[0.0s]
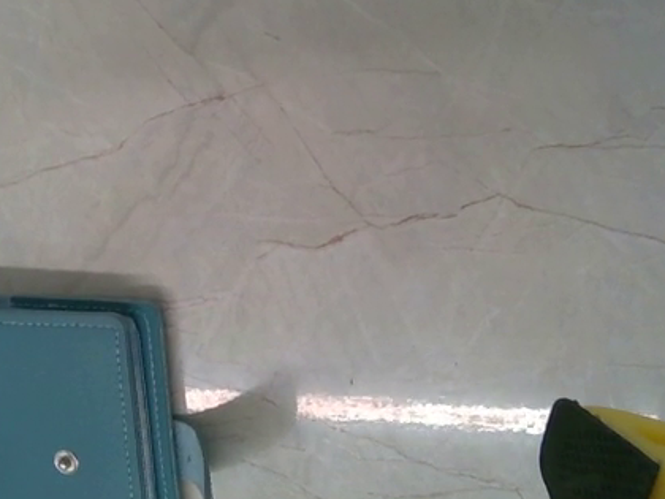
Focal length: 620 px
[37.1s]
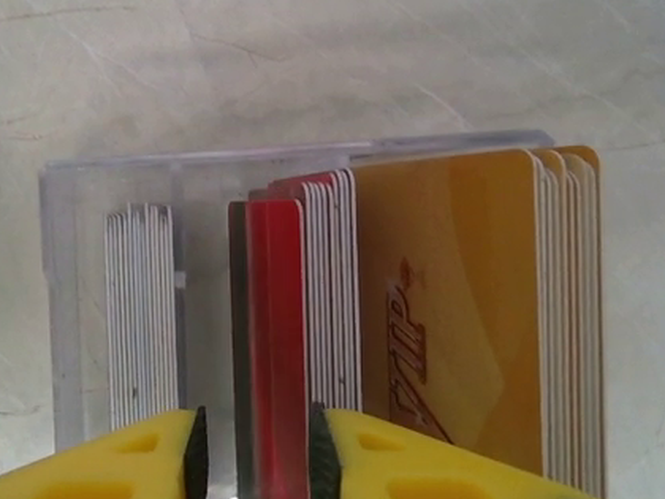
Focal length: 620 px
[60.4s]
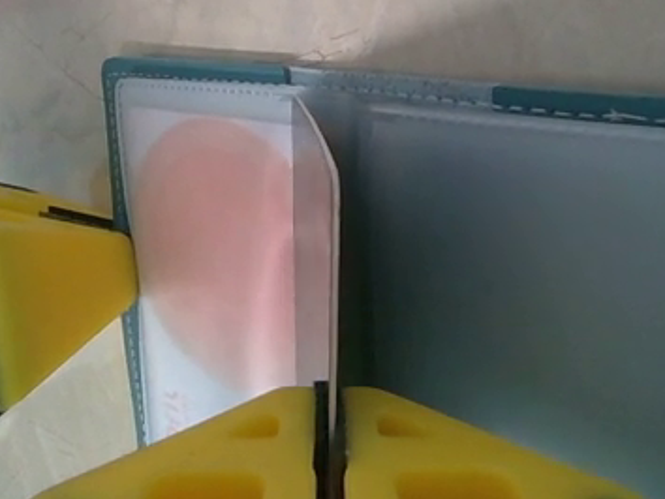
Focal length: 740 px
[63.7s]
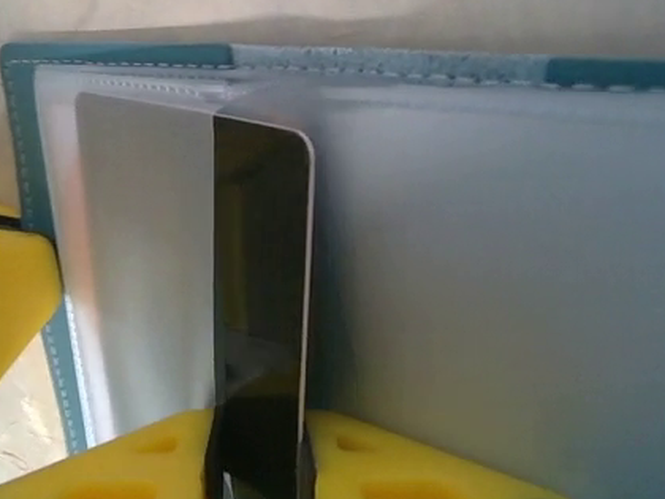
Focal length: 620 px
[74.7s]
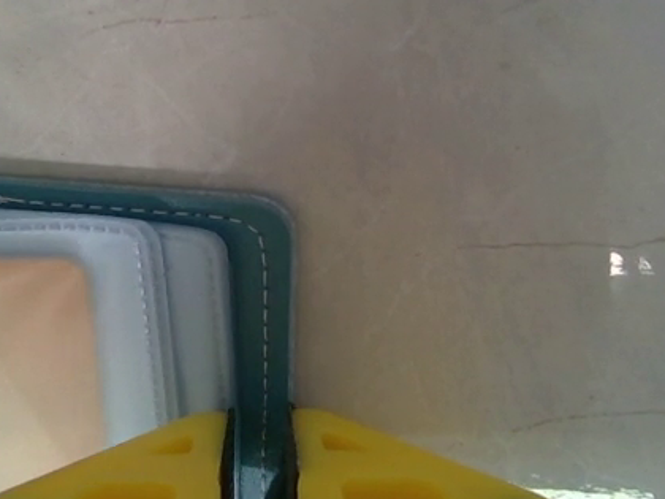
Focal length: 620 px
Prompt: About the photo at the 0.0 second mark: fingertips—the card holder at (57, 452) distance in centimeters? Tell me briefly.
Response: approx 13.7 cm

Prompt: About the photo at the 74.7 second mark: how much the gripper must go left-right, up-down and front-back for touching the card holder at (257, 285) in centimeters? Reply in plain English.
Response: Looks like 0.0 cm to the left, 2.5 cm up and 0.5 cm forward.

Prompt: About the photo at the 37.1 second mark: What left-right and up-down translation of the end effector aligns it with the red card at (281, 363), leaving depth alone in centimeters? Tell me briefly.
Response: You'd go 0.4 cm to the right and 0.1 cm up.

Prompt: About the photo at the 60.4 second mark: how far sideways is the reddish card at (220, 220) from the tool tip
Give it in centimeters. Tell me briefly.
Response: Just about 2.1 cm to the left.

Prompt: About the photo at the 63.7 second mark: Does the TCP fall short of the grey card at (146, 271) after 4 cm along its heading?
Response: No

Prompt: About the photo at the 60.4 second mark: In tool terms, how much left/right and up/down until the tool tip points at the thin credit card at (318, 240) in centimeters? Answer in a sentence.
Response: Move 0.2 cm to the left and 0.4 cm up to align with the thin credit card at (318, 240).

